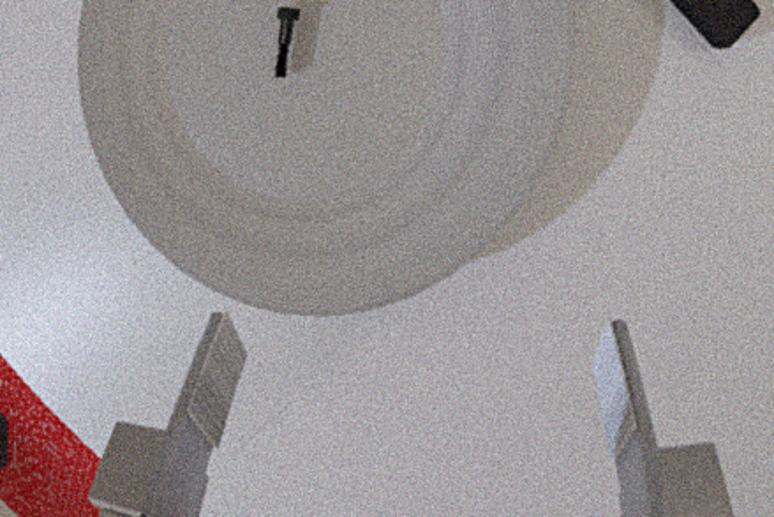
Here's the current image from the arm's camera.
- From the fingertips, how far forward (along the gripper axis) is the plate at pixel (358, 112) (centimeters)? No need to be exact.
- about 11 cm
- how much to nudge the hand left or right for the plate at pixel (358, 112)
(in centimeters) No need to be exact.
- left 3 cm
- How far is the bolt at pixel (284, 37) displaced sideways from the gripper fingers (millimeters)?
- left 62 mm
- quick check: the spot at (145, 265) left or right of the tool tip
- left
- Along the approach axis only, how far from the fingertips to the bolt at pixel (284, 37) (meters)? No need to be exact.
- about 0.12 m
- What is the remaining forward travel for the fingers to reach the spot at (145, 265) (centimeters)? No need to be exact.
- about 10 cm
